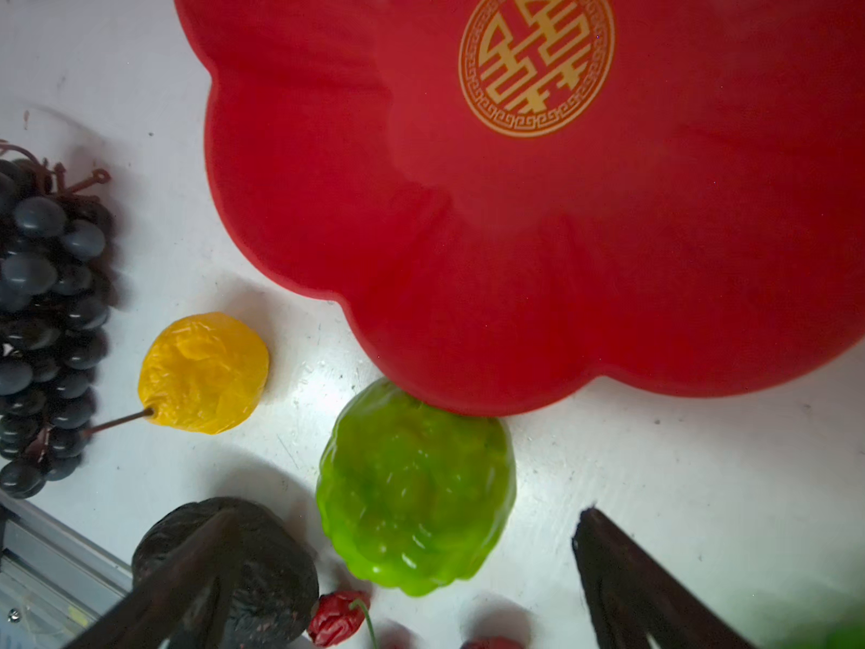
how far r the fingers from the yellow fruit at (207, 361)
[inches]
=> I'd put it at 4.4 inches.
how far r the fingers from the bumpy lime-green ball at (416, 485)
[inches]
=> I'd put it at 0.8 inches.
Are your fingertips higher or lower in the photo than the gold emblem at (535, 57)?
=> In the photo, the fingertips appear lower than the gold emblem at (535, 57).
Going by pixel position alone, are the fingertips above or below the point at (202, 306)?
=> In the picture, the fingertips are below the point at (202, 306).
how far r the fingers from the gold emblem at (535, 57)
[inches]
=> I'd put it at 6.7 inches.
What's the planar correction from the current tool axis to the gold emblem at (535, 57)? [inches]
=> You'd move 2.1 inches to the right and 4.4 inches up.
